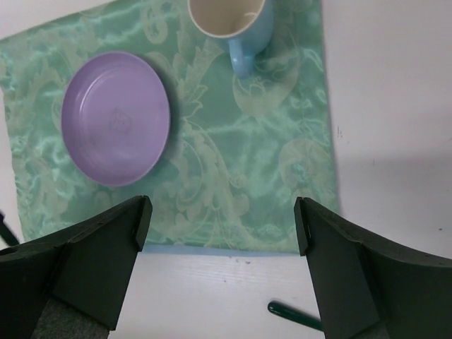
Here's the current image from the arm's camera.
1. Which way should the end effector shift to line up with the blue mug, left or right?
right
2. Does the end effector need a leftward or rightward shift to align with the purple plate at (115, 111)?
left
